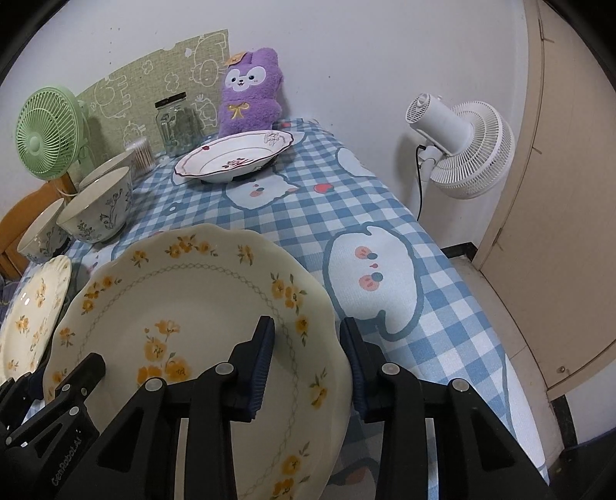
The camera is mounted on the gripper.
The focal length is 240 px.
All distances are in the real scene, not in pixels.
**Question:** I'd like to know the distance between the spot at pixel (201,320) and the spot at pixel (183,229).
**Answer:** 0.070 m

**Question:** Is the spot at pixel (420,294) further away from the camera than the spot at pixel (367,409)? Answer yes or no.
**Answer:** yes

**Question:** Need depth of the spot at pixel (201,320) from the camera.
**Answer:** 0.141 m

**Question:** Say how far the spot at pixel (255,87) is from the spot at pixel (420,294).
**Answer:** 0.452 m

